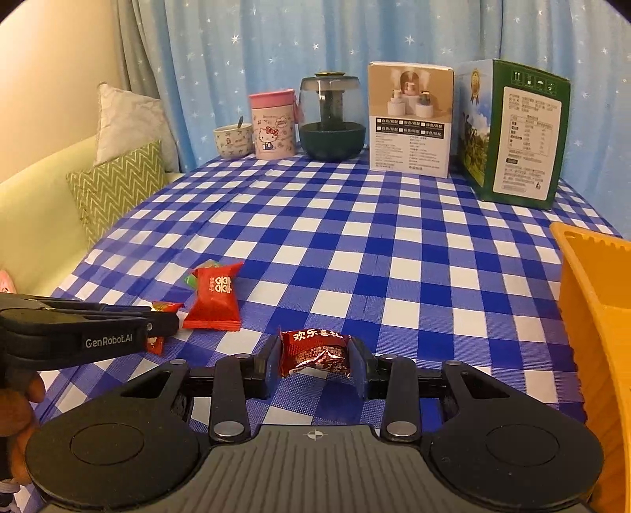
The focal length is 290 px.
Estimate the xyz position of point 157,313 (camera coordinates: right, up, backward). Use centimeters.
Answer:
(-11.0, -2.8, -18.5)

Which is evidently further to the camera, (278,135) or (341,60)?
(341,60)

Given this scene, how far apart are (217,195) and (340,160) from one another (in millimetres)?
229

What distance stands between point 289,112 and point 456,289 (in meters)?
0.459

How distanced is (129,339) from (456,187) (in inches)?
17.28

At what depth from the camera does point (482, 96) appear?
29.6cm

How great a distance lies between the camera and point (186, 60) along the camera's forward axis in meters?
0.854

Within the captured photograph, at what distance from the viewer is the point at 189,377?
3.22 inches

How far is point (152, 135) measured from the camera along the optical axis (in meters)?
1.010

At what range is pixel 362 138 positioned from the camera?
495 millimetres

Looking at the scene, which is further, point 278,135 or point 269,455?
point 278,135

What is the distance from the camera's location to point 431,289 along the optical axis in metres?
0.234

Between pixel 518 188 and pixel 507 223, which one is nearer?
pixel 507 223

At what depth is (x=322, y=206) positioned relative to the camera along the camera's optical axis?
357 millimetres

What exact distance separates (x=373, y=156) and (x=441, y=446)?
467 mm

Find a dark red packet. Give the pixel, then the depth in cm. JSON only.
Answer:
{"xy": [316, 351], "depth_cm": 13.9}

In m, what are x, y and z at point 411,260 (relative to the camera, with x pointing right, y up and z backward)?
(0.090, 0.012, -0.265)

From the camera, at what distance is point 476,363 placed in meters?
0.174

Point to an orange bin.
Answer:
(592, 300)
